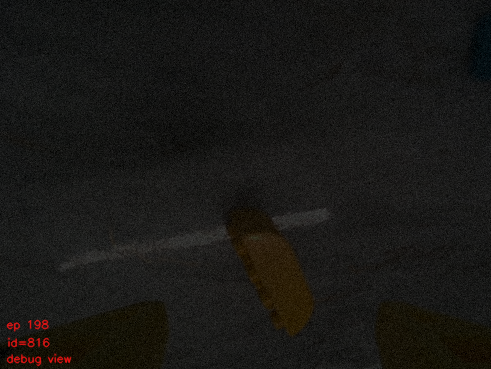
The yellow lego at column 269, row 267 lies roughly 5.2 cm from the fingertips.
